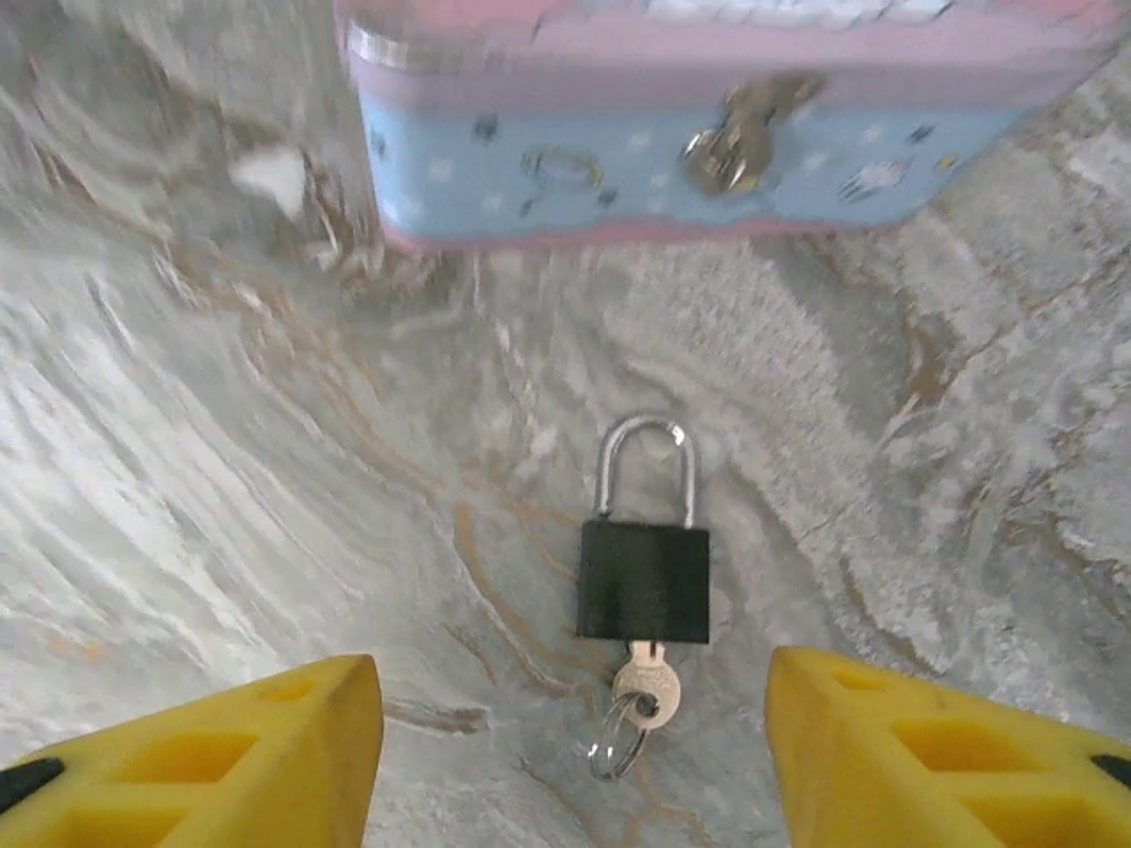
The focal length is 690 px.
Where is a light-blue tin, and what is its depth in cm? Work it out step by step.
Position in the image: (707, 124)
Edges: (359, 123), (1015, 123)
Size in the image = 1015 - 359 = 656 px
Physical size: about 15.8 cm
Distance = focal length * physical size / size in the image = 690 * 15.8 / 656 = 16.6 cm
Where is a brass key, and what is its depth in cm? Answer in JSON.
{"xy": [644, 691], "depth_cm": 16.6}
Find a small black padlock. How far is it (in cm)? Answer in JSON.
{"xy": [644, 580], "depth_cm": 16.7}
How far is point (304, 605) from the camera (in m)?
0.161
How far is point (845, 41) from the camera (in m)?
0.138
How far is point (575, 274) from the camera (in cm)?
19.8
